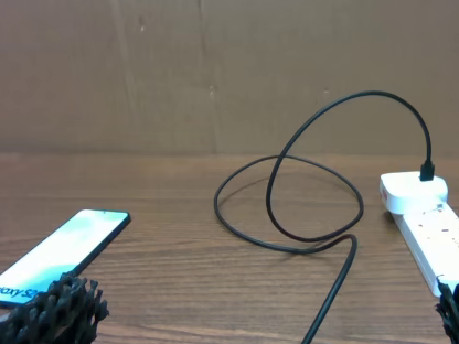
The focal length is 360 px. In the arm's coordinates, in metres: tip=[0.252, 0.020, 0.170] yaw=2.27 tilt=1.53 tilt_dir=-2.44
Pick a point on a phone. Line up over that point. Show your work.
Phone: pixel (63, 254)
Spot straight below the gripper: below the picture
Offset right in the picture ≈ -0.243 m
Offset up in the picture ≈ 0.234 m
Picture right, in the arm's axes = (cos(yaw), sin(yaw)) = (cos(2.27), sin(2.27)) = (-0.644, 0.765)
Picture up, in the arm's axes = (-sin(yaw), cos(yaw)) = (-0.765, -0.644)
Move = offset right · picture right + offset up · picture up = -0.243 · (-0.644, 0.765) + 0.234 · (-0.765, -0.644) = (-0.023, -0.337) m
Goal = tip + move = (0.252, 0.020) + (-0.023, -0.337) = (0.229, -0.317) m
Length of the move = √((-0.023)² + (-0.337)²) = 0.338 m
Lined up to begin with (within 0.02 m)? 0.338 ≥ 0.02, so no
